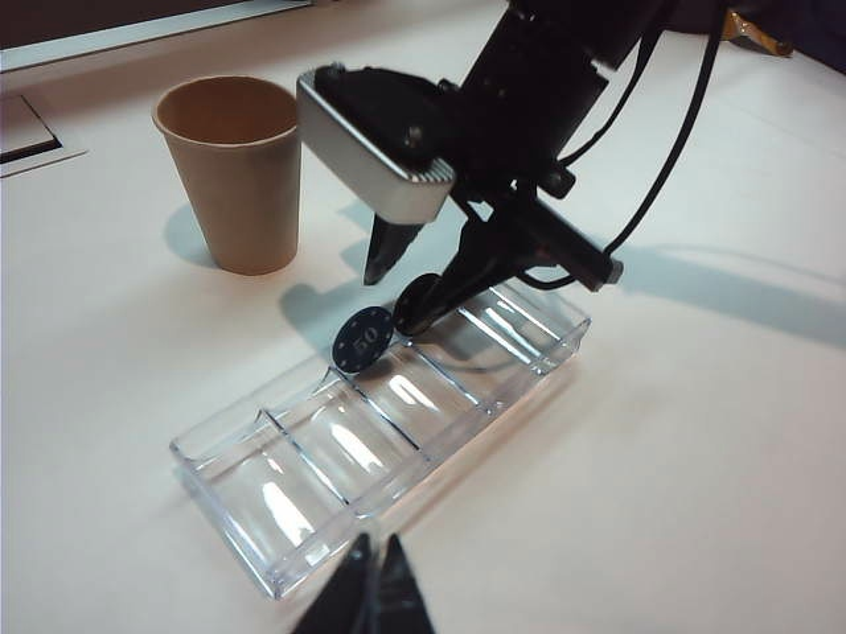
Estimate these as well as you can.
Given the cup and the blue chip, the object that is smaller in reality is the blue chip.
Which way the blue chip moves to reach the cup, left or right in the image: left.
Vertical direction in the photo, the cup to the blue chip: down.
